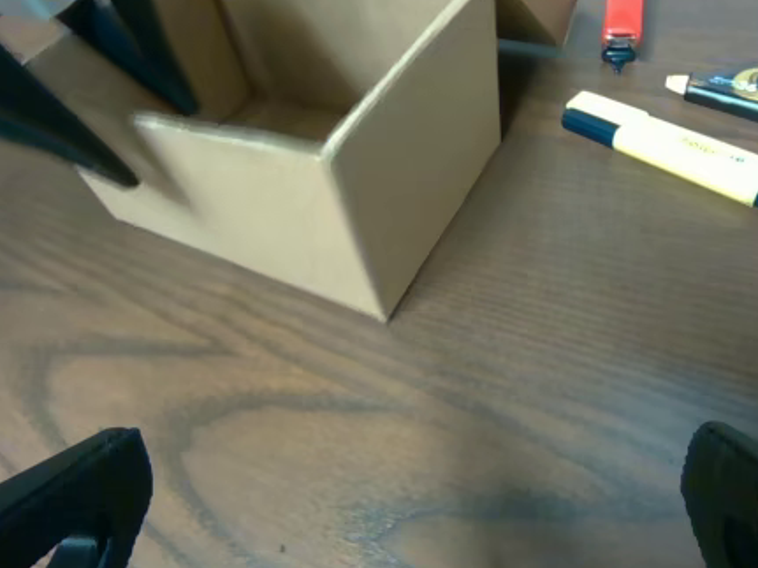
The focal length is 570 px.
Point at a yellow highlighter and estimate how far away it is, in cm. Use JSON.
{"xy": [750, 176], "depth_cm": 26.2}
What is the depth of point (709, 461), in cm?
8.9
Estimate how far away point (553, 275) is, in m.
0.263
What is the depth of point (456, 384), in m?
0.236
